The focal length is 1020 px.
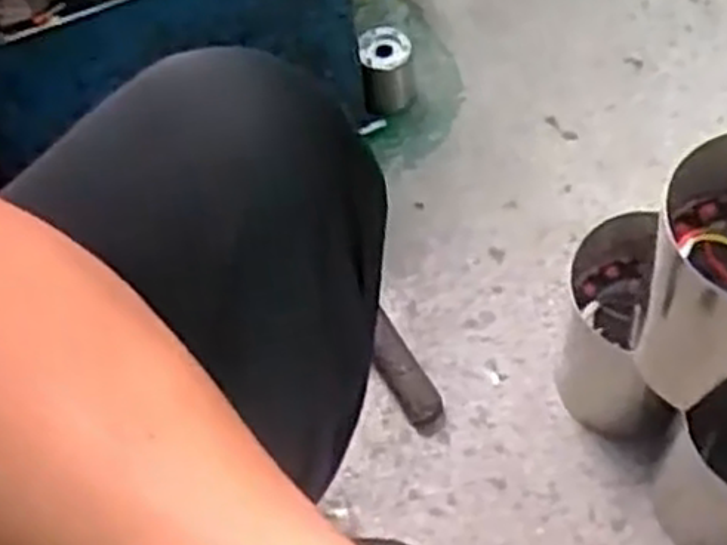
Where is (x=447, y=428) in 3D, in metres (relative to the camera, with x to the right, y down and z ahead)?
(0.071, 0.127, 0.855)

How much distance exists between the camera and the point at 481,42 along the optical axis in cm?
104.8

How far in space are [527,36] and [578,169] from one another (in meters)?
0.168

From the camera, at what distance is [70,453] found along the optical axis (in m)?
0.324

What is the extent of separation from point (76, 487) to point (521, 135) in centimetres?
74.1

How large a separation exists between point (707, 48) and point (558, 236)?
298 millimetres

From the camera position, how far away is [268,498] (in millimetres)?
332

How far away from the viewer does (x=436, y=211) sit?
3.125ft

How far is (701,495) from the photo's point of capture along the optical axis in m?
0.751

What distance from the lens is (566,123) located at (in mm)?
992

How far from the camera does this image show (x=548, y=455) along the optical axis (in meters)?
0.836

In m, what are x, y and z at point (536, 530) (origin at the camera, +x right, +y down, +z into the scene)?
(0.135, 0.197, 0.800)

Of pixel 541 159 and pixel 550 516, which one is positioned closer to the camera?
pixel 550 516

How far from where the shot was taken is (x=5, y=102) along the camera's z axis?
0.787 metres

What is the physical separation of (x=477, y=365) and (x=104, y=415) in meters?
0.583

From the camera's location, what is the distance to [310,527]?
0.334 m

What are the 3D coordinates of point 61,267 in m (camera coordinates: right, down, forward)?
(-0.102, -0.003, 0.353)

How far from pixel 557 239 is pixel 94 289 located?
25.03 inches

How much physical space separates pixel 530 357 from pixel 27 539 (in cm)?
60.4
